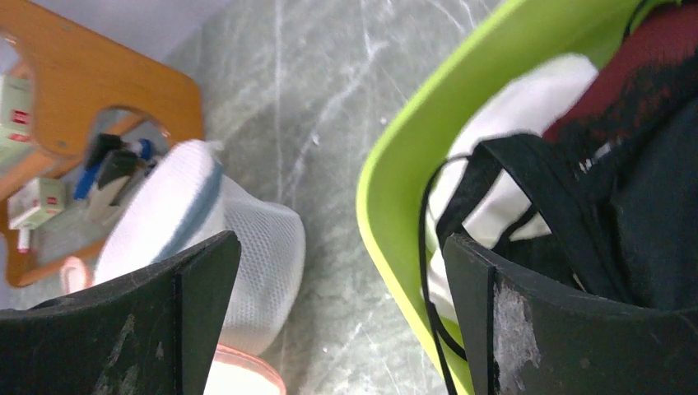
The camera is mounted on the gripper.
I need the black strappy garment at (642, 181) at the green bin at (412, 149). Do I move it left or right in the picture?
Left.
Relative to the camera, is the black strappy garment at (642, 181) closer or farther than the green bin at (412, 149)?
Closer.
